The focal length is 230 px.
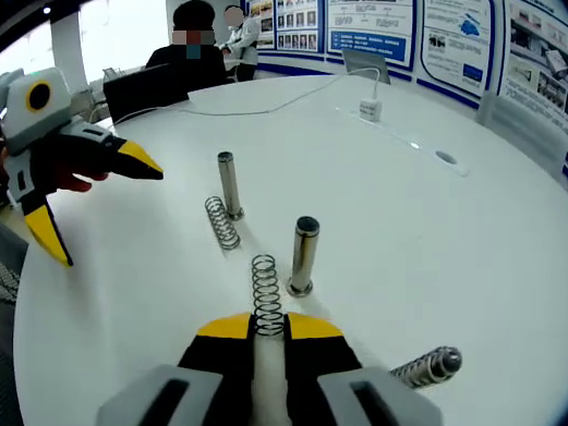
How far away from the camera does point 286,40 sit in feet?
9.158

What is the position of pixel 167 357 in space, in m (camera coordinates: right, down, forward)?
(-0.066, 0.085, 0.101)

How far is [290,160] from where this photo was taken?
266mm

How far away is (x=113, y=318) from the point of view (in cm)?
11.2

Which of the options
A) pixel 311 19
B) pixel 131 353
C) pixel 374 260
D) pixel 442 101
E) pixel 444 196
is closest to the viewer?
pixel 131 353

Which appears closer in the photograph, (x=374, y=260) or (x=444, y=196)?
(x=374, y=260)

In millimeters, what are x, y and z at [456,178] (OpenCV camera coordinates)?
(245, -47, 256)

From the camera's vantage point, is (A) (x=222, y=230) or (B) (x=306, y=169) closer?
(A) (x=222, y=230)

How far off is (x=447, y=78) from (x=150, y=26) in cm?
460.4

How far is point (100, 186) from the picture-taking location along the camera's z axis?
22.9cm

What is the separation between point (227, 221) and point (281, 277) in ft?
0.215

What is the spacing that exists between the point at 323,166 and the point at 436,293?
0.181m

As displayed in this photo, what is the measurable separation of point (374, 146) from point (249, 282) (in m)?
0.265

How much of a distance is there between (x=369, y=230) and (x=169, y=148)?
0.287 m

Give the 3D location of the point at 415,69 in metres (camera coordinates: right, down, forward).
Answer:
(1.228, -1.287, 1.536)

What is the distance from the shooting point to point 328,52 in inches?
90.82

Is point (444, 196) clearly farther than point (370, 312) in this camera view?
Yes

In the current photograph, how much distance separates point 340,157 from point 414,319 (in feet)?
0.683

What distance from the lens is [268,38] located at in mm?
3096

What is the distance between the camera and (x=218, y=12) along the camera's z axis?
10.141 ft

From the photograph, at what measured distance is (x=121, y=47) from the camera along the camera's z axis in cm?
253.0

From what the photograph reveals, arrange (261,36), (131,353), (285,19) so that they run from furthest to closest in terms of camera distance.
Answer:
(261,36)
(285,19)
(131,353)

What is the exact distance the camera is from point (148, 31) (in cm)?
264.3
